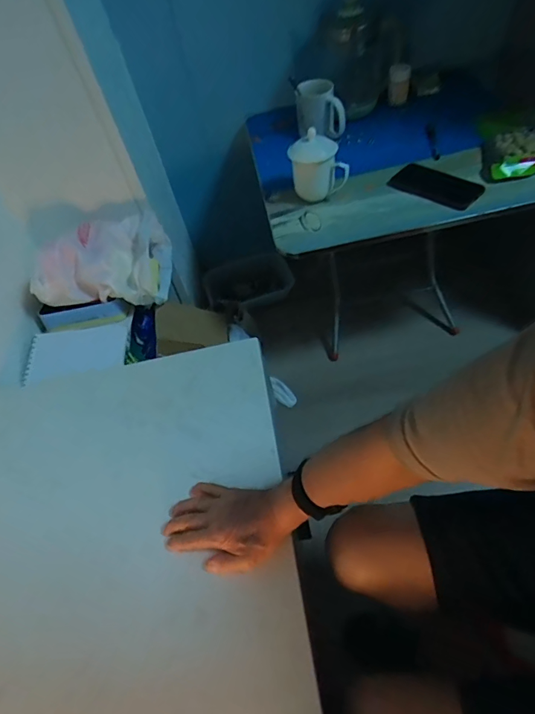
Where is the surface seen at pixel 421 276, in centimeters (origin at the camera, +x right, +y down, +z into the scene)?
(47.5, -24.9, 130.3)

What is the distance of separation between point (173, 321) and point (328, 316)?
25.13 inches

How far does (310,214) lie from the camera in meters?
0.858

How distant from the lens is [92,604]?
0.533 metres

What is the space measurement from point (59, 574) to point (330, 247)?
2.186ft

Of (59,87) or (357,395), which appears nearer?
(59,87)

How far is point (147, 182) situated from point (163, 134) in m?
0.154

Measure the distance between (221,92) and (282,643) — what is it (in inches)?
47.40

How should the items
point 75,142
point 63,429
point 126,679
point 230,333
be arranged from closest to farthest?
point 126,679 → point 63,429 → point 75,142 → point 230,333

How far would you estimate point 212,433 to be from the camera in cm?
66.3

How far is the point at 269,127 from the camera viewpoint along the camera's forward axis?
43.09 inches

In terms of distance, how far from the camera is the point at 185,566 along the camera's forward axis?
0.543 meters

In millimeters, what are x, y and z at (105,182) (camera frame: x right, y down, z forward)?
(-360, -389, 937)

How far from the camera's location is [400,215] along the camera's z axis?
0.811 metres

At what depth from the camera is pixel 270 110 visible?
1079 millimetres

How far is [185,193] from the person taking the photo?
56.97 inches

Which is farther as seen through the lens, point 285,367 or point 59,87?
point 285,367

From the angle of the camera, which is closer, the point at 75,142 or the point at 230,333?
the point at 75,142

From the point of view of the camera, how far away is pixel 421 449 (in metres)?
0.341

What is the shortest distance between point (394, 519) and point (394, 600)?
0.096 metres

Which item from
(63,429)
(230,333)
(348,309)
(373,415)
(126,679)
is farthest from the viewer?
(348,309)

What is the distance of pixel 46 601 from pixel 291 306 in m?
1.153

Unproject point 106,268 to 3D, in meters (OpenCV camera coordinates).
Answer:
(-0.348, -0.192, 0.912)
